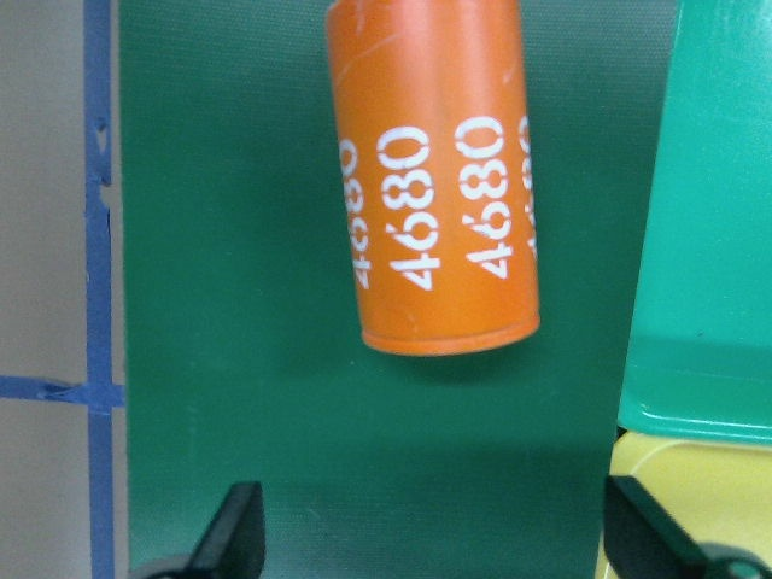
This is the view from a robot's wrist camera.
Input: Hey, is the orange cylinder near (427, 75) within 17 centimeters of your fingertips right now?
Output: Yes
